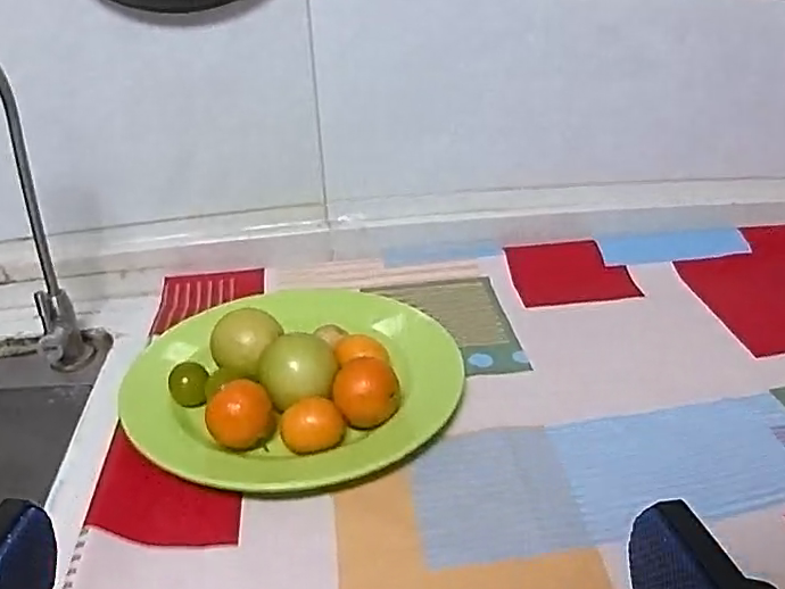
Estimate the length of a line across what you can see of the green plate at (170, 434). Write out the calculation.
Actual span ≈ 21.9 cm
Edge pixels: (118, 397), (463, 387)
Apparent span = √((463 − 118)² + (397 − 387)²) = 345 px
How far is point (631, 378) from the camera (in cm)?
44.0
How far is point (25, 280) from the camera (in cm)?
59.8
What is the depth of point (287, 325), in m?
0.518
